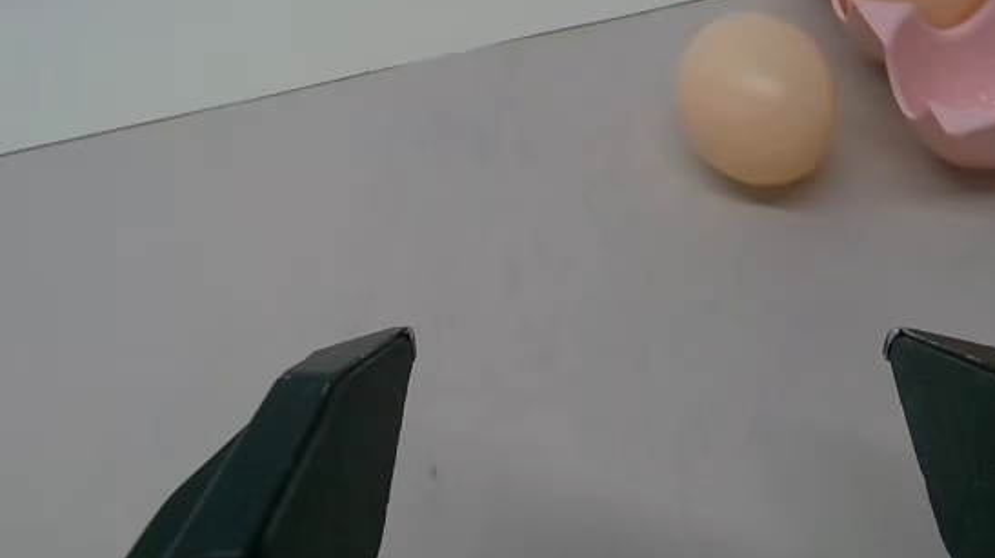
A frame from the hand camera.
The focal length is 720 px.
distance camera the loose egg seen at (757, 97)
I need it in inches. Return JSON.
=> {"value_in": 7}
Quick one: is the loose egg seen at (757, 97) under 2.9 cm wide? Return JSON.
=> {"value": false}
